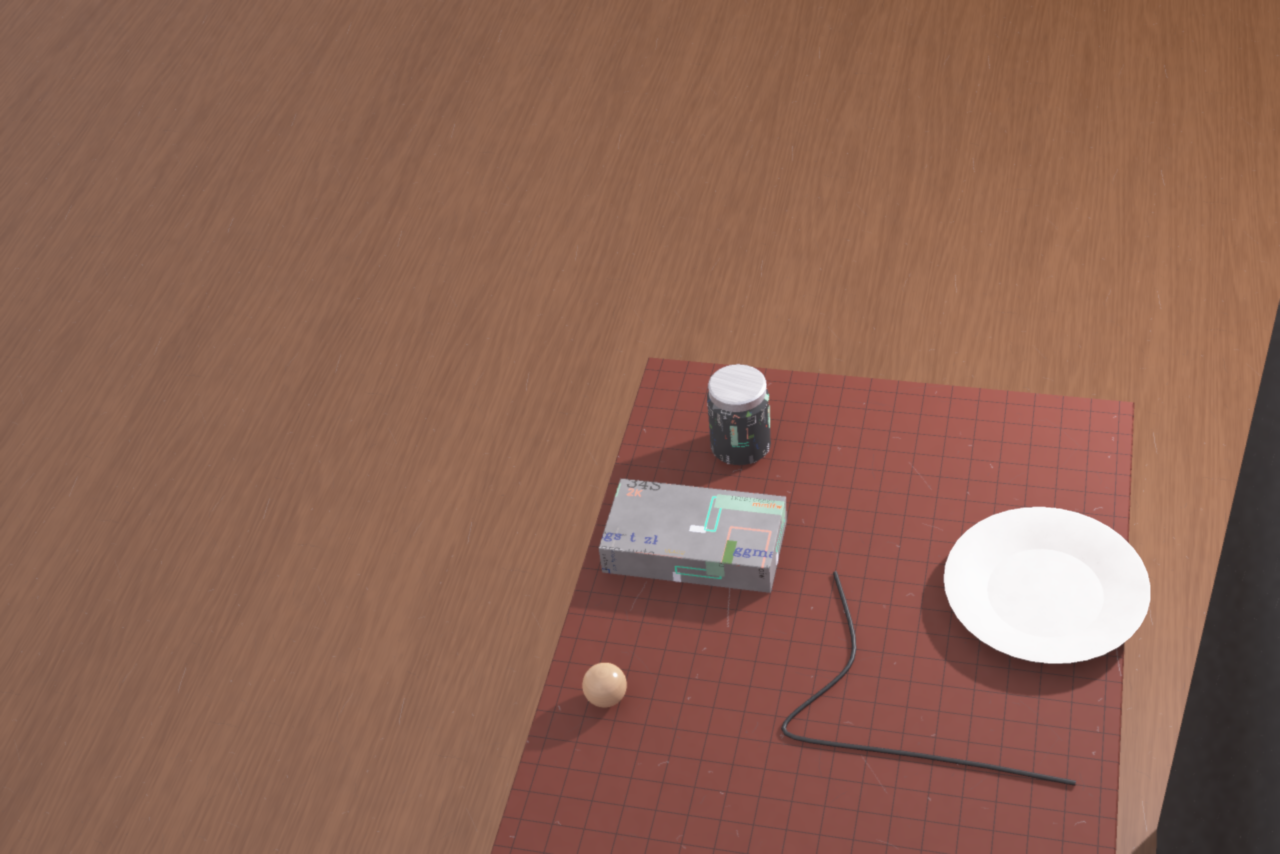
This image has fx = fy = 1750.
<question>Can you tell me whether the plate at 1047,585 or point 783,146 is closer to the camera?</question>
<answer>The plate at 1047,585.</answer>
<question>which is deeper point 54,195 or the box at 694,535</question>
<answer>Point 54,195.</answer>
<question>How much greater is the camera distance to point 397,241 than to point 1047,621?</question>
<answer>1.9 m.</answer>
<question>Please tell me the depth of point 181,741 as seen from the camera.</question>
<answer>2.8 m.</answer>
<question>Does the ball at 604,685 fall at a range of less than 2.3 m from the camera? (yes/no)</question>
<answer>Yes.</answer>
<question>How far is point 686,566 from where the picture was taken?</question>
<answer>1.8 m.</answer>
